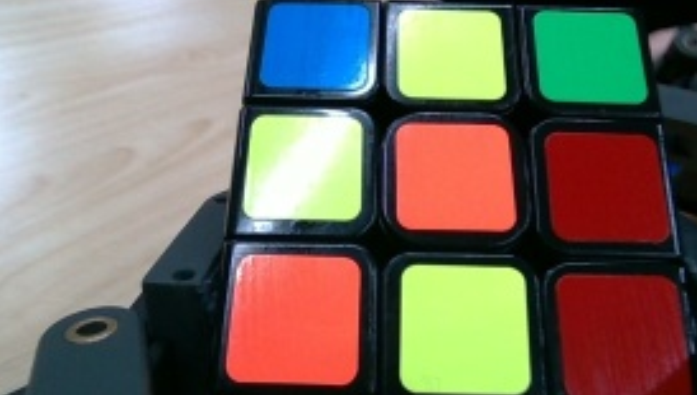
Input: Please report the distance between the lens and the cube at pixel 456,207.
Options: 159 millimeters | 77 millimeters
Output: 77 millimeters
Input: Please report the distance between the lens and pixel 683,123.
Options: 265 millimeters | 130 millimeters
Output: 130 millimeters
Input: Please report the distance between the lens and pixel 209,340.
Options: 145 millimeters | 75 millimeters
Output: 75 millimeters
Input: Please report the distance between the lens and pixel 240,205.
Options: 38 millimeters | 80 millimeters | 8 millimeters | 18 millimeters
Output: 80 millimeters
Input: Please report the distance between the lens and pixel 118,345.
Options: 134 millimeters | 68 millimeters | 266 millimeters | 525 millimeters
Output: 68 millimeters
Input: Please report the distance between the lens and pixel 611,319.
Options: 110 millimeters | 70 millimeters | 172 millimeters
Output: 70 millimeters
